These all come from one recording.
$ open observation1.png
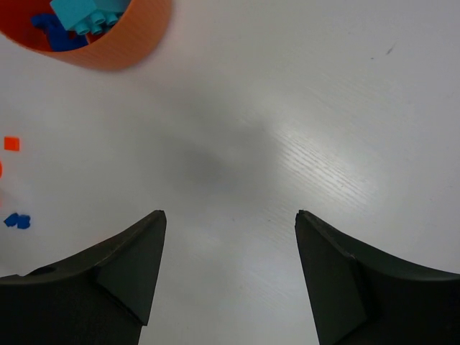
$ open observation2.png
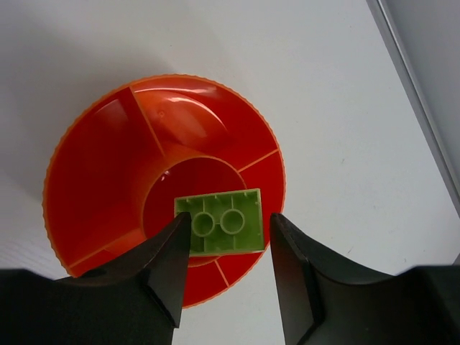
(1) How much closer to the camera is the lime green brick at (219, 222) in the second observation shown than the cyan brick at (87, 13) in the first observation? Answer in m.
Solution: 0.053 m
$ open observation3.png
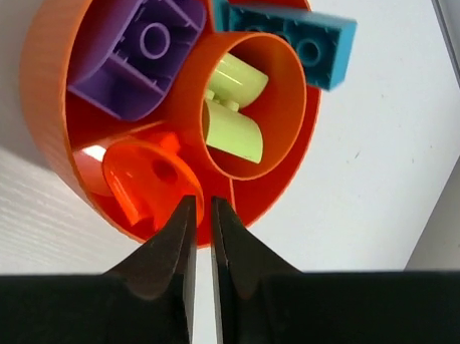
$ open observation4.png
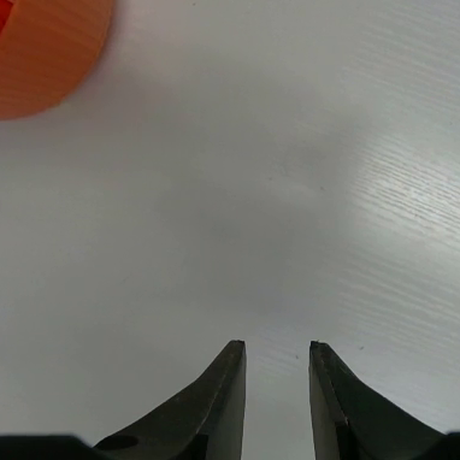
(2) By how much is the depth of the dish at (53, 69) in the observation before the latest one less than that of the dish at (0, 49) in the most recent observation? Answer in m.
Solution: 0.044 m
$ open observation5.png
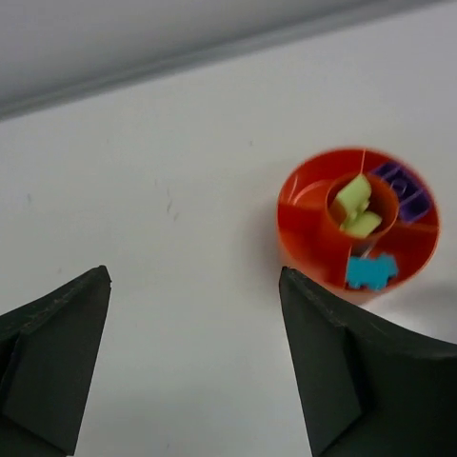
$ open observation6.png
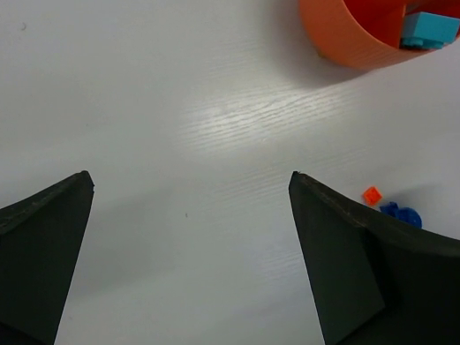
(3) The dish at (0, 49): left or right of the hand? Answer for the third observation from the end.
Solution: left
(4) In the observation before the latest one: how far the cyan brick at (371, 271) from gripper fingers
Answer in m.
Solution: 0.212 m
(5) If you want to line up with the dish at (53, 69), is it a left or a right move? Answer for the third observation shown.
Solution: left
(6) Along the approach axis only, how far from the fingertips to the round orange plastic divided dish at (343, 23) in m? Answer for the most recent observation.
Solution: 0.191 m
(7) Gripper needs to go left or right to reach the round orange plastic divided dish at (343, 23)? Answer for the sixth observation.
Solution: right
